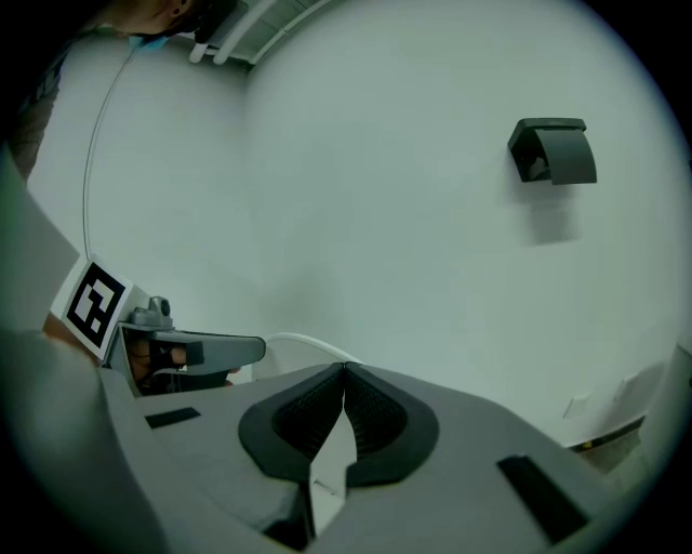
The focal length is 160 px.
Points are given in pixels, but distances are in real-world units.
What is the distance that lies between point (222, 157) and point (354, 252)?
0.915m

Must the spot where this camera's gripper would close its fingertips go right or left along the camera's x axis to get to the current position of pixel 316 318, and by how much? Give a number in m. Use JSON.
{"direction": "left", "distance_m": 0.110}

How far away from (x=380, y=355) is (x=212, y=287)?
2.415 feet

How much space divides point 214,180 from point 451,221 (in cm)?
101.2

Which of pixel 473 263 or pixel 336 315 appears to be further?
pixel 336 315

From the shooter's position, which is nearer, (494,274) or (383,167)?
(494,274)

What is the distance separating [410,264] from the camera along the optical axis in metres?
0.398

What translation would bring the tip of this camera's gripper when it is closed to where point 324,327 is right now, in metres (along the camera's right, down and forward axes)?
(-0.074, 0.133, 0.495)

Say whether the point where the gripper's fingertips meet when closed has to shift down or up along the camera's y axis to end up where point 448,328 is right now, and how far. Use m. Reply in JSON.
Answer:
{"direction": "down", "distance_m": 0.076}

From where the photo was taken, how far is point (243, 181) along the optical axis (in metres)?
0.742

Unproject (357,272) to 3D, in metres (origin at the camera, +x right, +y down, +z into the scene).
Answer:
(0.033, -0.018, 0.484)

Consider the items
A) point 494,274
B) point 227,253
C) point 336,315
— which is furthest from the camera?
point 227,253

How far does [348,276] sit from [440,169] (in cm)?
38.1

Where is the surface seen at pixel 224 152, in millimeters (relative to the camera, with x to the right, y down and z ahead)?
(-672, -695, 638)

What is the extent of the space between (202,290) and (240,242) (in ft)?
0.956

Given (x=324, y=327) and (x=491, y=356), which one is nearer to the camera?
(x=491, y=356)

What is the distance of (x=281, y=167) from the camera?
0.576 meters

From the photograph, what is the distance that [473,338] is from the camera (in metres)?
0.338

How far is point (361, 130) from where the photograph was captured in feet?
1.254

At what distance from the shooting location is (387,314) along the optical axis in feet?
1.494

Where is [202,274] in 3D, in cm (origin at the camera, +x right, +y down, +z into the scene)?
(-62.0, -1.7, 57.1)

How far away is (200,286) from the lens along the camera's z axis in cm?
55.9

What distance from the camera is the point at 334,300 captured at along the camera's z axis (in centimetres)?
55.2

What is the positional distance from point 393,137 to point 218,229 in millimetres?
795

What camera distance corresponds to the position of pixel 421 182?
34.1 cm

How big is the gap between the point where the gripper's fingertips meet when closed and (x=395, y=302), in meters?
0.360

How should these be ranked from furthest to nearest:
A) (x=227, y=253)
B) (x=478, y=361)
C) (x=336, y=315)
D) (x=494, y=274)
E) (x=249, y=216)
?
(x=249, y=216) → (x=227, y=253) → (x=336, y=315) → (x=478, y=361) → (x=494, y=274)
